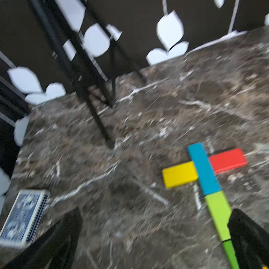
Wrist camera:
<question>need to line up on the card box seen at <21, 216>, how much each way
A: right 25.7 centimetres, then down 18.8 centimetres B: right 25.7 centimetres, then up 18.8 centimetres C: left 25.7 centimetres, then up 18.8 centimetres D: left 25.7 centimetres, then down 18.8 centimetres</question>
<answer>D</answer>
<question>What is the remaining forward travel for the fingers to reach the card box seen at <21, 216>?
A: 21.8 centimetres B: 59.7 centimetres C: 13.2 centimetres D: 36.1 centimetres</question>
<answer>C</answer>
